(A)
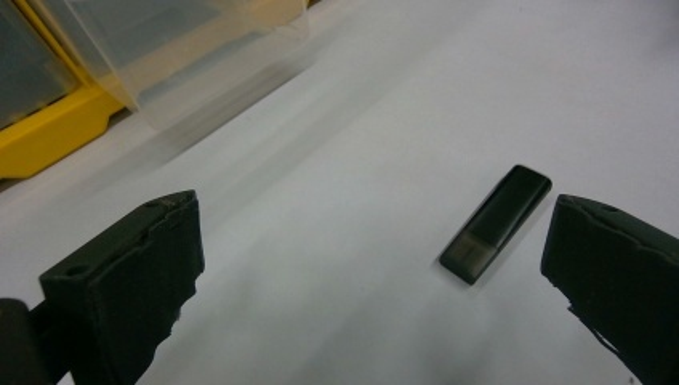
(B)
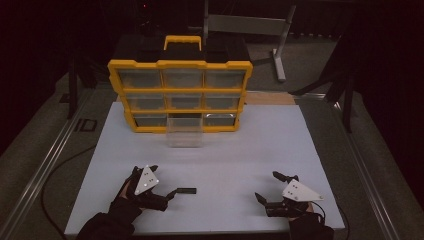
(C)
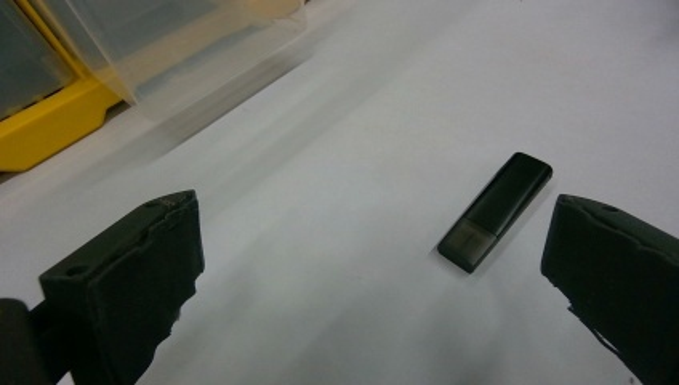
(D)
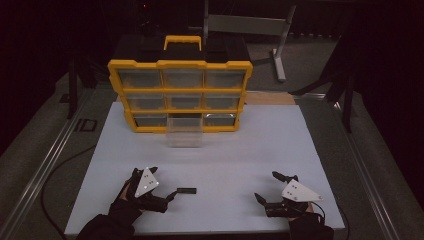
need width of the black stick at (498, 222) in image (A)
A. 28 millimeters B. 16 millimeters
B.
